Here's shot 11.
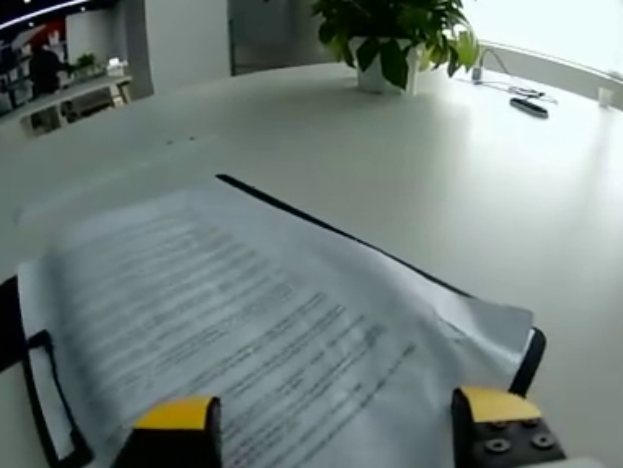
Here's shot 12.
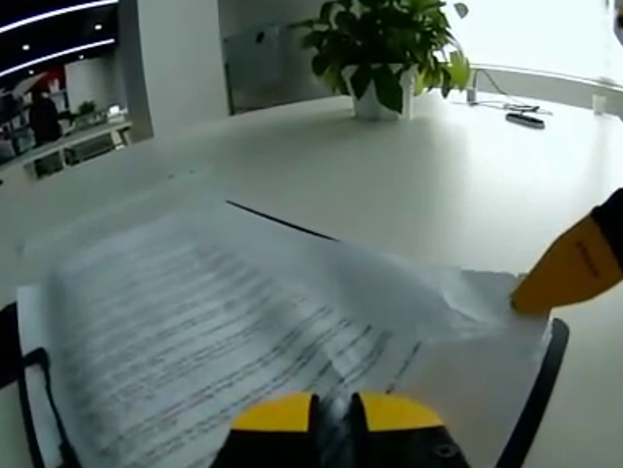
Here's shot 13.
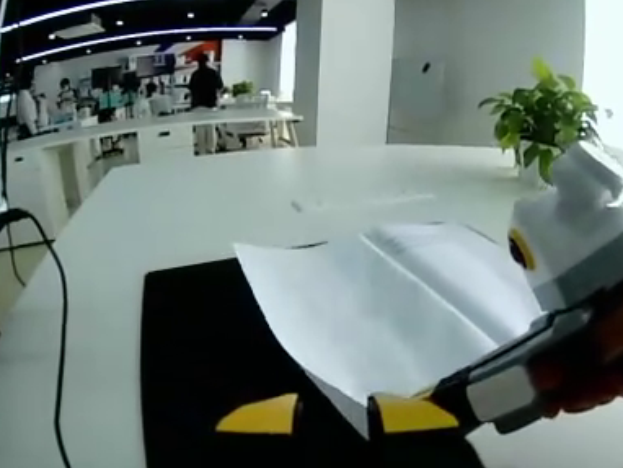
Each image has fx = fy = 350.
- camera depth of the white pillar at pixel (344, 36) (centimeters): 264.4
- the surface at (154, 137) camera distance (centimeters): 213.6
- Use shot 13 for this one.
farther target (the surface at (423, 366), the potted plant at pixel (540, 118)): potted plant at pixel (540, 118)
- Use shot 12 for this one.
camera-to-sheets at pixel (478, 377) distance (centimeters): 11.2
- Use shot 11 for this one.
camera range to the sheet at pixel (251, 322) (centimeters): 16.9
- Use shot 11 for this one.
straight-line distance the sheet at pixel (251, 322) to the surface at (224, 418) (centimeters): 5.5
